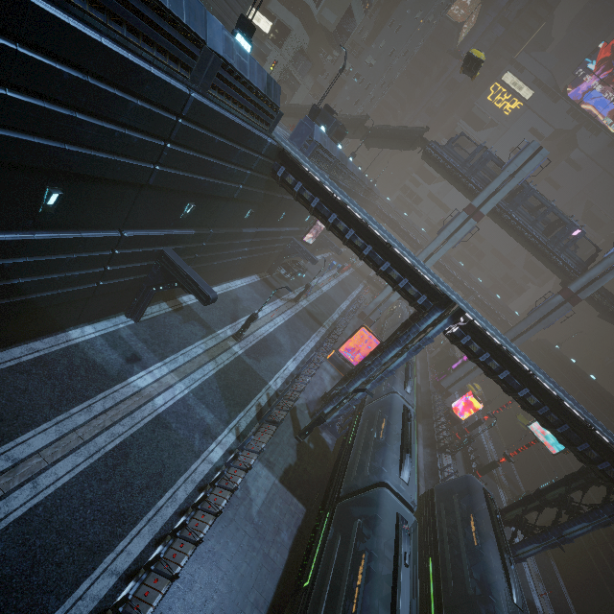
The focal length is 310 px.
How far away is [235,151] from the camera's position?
46.5 ft

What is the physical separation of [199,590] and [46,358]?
10.9 metres

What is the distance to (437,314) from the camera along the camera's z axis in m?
16.7

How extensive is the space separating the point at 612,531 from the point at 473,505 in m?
18.4

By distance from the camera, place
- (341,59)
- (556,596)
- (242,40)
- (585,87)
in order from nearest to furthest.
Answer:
(242,40) → (556,596) → (341,59) → (585,87)

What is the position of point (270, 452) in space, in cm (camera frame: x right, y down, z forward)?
(-203, 800, 1691)

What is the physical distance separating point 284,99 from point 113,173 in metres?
46.6

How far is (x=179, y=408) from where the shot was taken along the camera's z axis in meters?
15.3

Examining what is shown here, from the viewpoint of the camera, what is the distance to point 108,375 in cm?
1423

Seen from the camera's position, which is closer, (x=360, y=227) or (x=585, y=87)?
(x=360, y=227)

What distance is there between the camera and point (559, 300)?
3447 centimetres

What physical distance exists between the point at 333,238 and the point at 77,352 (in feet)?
138

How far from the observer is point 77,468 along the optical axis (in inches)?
435

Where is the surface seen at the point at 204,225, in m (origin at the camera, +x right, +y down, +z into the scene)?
(-5.76, -4.57, 17.31)

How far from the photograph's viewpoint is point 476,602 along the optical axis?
14164 millimetres

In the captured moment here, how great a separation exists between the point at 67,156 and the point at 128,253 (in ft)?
18.0

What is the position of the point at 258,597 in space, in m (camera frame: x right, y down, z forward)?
(-1.86, 11.11, 11.76)

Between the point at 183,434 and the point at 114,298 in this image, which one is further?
the point at 114,298

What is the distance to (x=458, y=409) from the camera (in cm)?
3959

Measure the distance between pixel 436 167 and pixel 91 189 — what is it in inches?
1523

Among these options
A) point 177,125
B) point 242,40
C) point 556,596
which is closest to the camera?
point 177,125

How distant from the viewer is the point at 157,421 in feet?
46.4

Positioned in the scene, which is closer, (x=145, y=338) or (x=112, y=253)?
(x=112, y=253)
